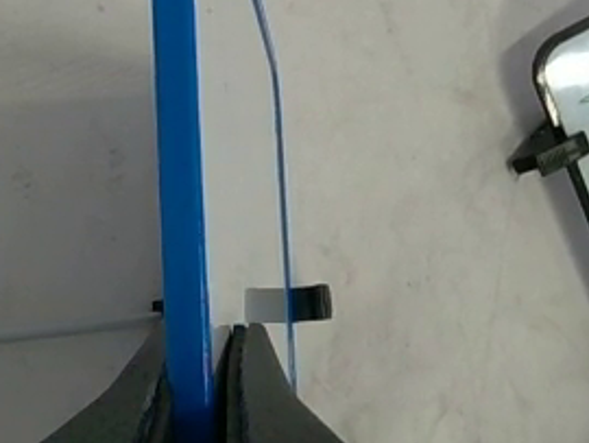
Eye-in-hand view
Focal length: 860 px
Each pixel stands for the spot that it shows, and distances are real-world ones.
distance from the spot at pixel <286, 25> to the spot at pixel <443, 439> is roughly 20.6 centimetres
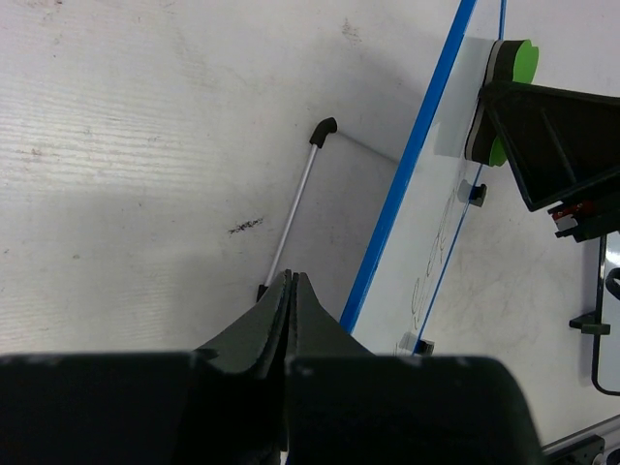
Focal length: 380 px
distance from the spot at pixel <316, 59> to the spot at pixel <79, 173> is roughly 18.2 centimetres
